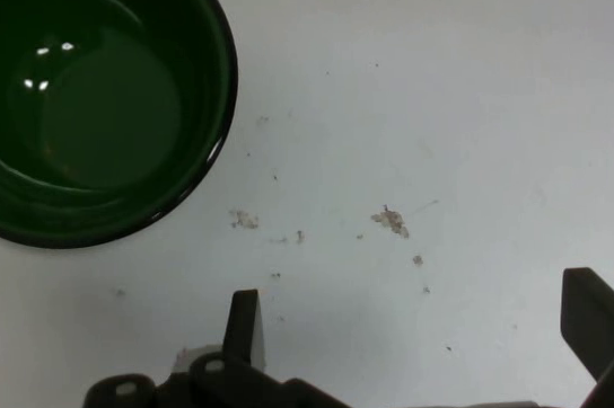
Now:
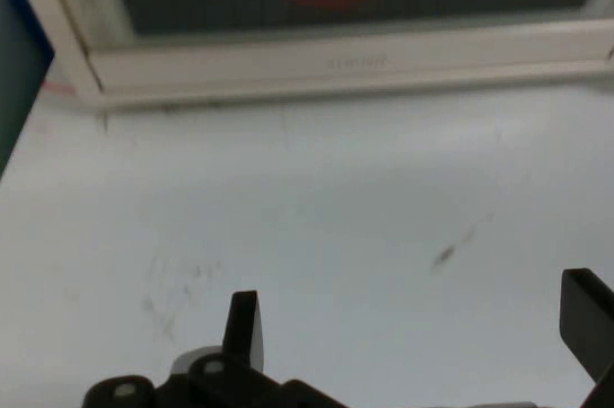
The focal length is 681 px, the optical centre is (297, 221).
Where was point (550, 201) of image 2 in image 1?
out of view
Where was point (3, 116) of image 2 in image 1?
out of view
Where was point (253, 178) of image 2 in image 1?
out of view
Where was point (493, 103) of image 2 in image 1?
out of view
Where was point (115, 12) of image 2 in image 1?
out of view
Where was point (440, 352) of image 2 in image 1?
out of view
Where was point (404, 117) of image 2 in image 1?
out of view
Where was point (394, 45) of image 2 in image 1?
out of view
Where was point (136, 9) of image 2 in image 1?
out of view
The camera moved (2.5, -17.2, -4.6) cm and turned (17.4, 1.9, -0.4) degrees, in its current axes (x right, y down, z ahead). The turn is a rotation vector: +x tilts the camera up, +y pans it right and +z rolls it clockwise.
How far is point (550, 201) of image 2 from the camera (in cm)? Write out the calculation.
Same point in image 1: out of view, so can't triangulate
Estimated depth ~ 51.9 cm
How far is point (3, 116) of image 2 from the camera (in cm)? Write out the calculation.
Same point in image 1: out of view, so can't triangulate
Estimated depth ~ 59.7 cm
